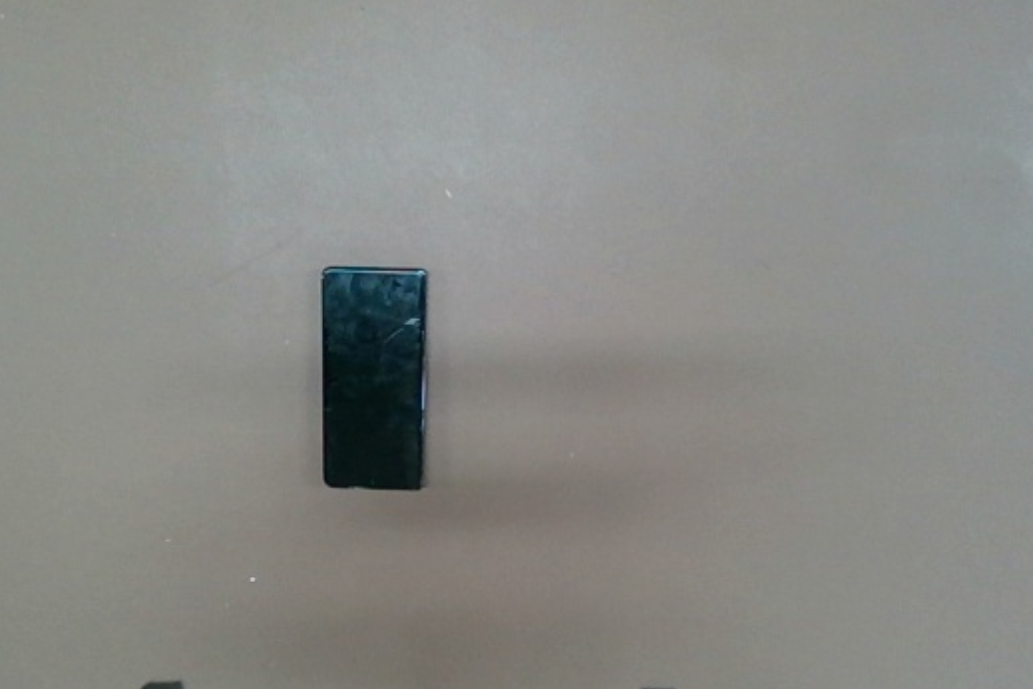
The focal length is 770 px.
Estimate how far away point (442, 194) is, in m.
0.518
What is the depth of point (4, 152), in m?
0.506
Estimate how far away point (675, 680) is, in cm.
60.5
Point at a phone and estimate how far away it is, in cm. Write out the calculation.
Position in the image: (375, 307)
Edges: (375, 269), (375, 488)
Apparent size = 488 − 269 = 219 px
Physical size ≈ 15.5 cm
Depth = focal length × physical size / apparent size = 770 × 15.5 / 219 = 54.5 cm
